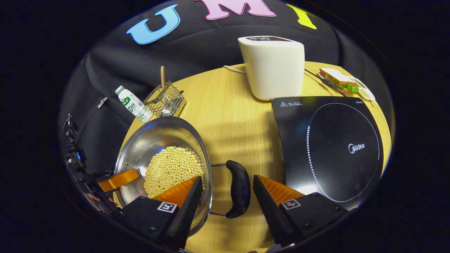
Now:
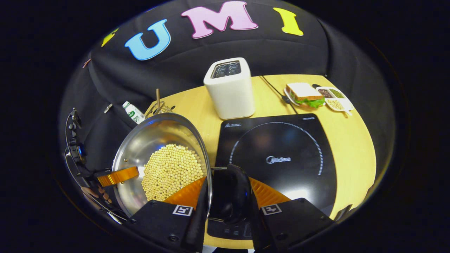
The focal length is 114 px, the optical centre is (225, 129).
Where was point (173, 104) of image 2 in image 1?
[181, 88]
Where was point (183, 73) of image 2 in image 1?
[192, 56]
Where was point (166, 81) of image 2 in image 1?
[170, 66]
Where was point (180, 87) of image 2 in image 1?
[188, 73]
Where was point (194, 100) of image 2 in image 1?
[209, 84]
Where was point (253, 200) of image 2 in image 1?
on the gripper
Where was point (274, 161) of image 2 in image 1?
[353, 151]
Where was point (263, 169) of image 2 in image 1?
[347, 163]
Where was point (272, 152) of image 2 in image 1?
[349, 139]
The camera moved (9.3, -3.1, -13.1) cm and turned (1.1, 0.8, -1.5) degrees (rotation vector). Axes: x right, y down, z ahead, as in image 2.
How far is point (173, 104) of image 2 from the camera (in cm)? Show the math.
Same point in image 1: (181, 88)
Lens distortion: too large to triangulate
Depth by eye: about 59.6 cm
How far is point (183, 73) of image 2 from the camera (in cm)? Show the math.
Same point in image 1: (192, 56)
Lens distortion: too large to triangulate
Depth by eye: about 59.0 cm
